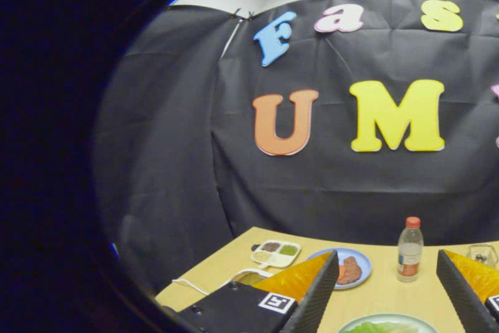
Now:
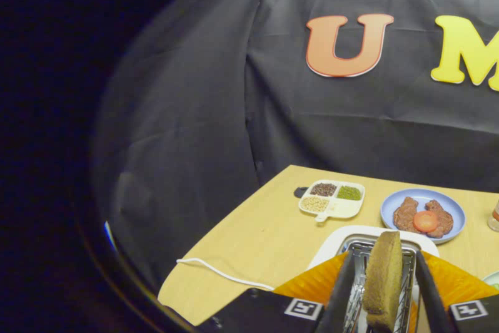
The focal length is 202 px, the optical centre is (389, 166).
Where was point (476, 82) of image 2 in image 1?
[393, 146]
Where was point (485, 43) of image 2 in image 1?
[397, 104]
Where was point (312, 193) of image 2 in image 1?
[262, 249]
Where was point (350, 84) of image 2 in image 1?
[289, 161]
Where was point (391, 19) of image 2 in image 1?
[316, 94]
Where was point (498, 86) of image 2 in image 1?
[414, 146]
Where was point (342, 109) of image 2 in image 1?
[286, 181]
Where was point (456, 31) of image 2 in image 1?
[368, 98]
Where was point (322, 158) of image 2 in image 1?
[277, 221]
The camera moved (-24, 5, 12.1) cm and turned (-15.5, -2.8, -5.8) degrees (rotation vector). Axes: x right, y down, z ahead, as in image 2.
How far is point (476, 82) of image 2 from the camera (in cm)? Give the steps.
Match in image 1: (393, 146)
Lens distortion: too large to triangulate
Depth ≈ 61.3 cm
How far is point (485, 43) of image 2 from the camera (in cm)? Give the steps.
Match in image 1: (397, 104)
Lens distortion: too large to triangulate
Depth ≈ 53.5 cm
